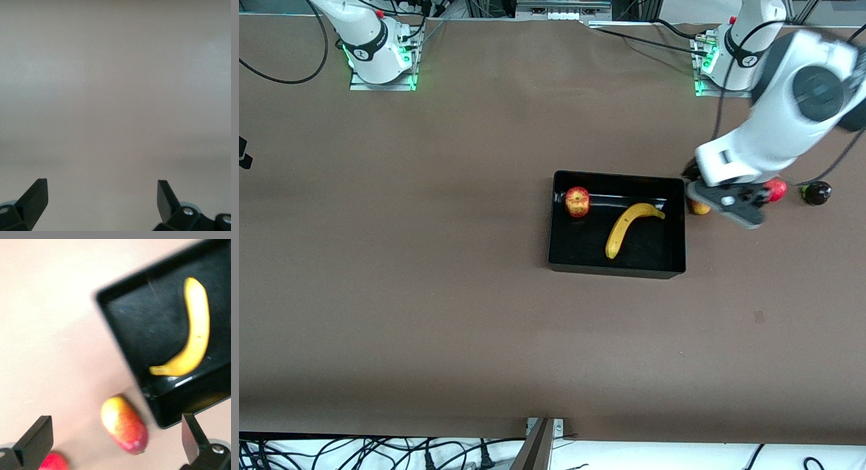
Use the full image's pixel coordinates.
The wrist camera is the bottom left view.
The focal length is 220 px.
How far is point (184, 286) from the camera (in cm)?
41.8
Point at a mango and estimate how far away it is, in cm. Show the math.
Pixel: (123, 423)
Endpoints: (105, 402), (144, 450)
Apparent size = sqrt((144 - 105)^2 + (450 - 402)^2) = 62 px
Real size: about 11.7 cm
Depth = focal length * real size / apparent size = 220 * 11.7 / 62 = 41.5 cm
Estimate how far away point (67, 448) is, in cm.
45.3
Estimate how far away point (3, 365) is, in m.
0.421
